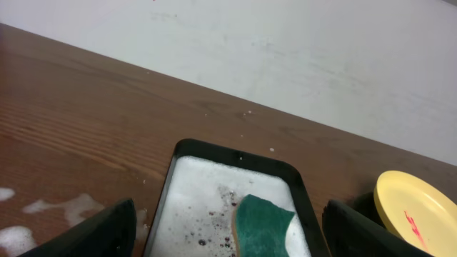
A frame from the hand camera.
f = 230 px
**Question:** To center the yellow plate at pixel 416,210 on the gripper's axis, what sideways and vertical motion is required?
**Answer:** right: 12.3 in, down: 8.7 in

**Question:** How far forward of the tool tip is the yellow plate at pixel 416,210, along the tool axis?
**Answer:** 8.5 in

